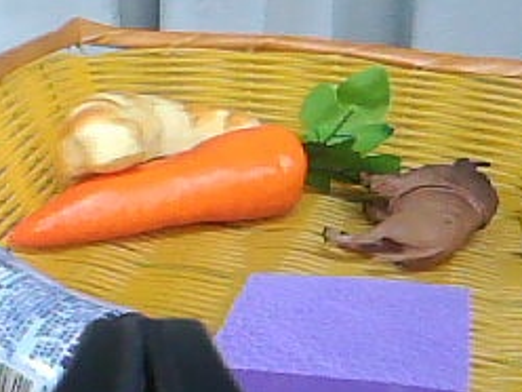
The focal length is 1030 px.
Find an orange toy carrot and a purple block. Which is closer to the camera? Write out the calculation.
Orange toy carrot: at (245, 175), depth ≈ 45.2 cm
Purple block: at (348, 365), depth ≈ 23.3 cm
Depths: 23.3 < 45.2
Answer: purple block
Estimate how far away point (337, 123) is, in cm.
48.5
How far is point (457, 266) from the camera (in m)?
0.418
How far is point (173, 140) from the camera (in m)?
0.480
